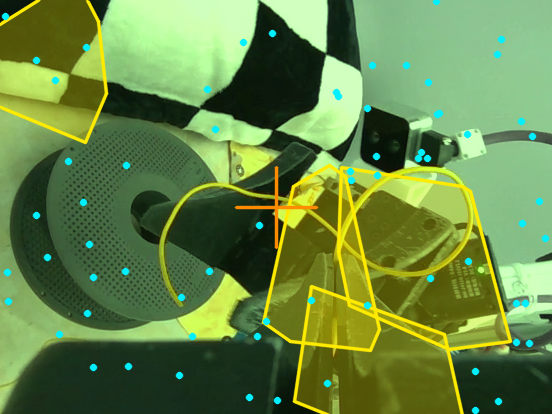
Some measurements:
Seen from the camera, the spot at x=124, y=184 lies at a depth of forty-three centimetres.
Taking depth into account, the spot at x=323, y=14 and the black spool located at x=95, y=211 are thirty-nine centimetres apart.
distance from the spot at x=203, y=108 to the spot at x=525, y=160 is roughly fifty-five centimetres
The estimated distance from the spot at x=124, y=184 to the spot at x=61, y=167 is six centimetres.
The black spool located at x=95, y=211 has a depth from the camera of forty centimetres.
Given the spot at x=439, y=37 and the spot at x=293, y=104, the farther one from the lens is the spot at x=439, y=37.
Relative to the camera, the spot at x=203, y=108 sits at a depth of fifty-three centimetres.
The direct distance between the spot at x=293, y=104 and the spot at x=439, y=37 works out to thirty-two centimetres.
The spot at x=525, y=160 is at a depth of seventy centimetres.
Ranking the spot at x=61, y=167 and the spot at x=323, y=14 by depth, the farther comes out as the spot at x=323, y=14.
